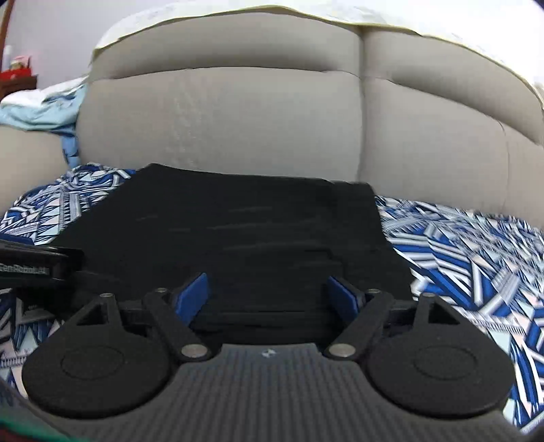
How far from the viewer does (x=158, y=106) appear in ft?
1.430

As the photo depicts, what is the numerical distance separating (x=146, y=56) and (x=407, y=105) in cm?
58.0

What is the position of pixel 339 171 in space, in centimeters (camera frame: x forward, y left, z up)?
(45.5, -12.5, 9.2)

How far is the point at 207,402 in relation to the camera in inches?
1.56

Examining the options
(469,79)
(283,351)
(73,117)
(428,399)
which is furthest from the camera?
(73,117)

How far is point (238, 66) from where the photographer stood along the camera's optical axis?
0.447 meters

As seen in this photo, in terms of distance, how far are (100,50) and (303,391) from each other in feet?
2.576

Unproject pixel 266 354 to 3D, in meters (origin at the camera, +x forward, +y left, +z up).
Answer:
(0.057, 0.001, -0.033)

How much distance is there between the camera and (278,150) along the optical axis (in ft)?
1.448

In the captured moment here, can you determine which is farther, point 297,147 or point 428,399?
point 297,147

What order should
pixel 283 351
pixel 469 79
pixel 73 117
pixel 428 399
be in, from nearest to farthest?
pixel 428 399
pixel 283 351
pixel 469 79
pixel 73 117

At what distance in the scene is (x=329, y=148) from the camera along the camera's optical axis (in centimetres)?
44.3

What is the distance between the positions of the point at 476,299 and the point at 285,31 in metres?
0.543

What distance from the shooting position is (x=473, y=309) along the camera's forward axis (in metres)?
0.165

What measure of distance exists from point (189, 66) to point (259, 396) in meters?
0.573

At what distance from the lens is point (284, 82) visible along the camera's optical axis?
432 mm

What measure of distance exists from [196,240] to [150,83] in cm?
44.3

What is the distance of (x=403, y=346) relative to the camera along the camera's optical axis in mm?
54

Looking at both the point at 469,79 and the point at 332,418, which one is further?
the point at 469,79

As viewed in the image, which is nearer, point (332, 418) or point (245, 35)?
point (332, 418)

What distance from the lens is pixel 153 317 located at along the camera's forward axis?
2.90 inches

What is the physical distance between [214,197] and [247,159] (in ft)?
0.701

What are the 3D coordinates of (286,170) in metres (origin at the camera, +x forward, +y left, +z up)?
(0.450, -0.025, 0.091)
